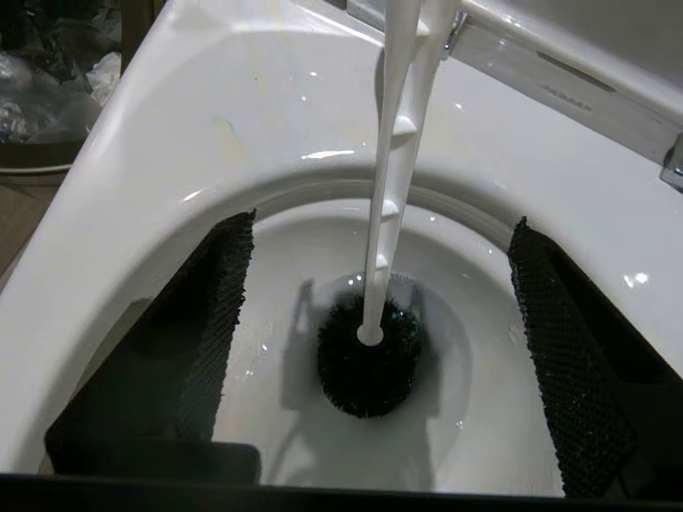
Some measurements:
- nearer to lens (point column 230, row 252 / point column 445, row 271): point column 230, row 252
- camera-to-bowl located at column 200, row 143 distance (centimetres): 23
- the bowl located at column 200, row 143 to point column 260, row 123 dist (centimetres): 3
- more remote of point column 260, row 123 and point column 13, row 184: point column 13, row 184
